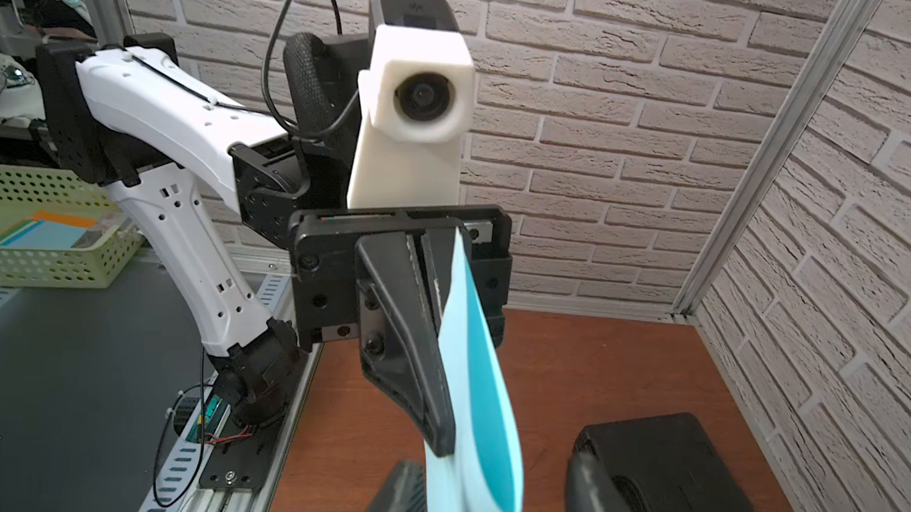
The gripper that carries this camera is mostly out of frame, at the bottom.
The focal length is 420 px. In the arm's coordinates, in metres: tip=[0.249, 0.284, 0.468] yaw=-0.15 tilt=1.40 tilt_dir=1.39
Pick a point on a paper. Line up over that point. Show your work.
Paper: at (477, 427)
Spot straight below the gripper: (503, 486)
Gap right in the image: about -0.006 m
Gap up in the image: about 0.018 m
Image right, in the arm's axes = (cos(yaw), sin(yaw)) = (cos(-0.15), sin(-0.15)) = (0.989, -0.149)
Image up, in the arm's axes = (-sin(yaw), cos(yaw)) = (0.149, 0.989)
Move = gap right * image right + gap up * image up = -0.006 * (0.989, -0.149) + 0.018 * (0.149, 0.989) = (-0.003, 0.019) m
New position = tip + move = (0.249, 0.284) + (-0.003, 0.019) = (0.246, 0.303) m
Distance to move = sqrt((-0.003)^2 + 0.019^2) = 0.019 m
Lined up to begin with (within 0.02 m)? 0.019 < 0.02, so yes
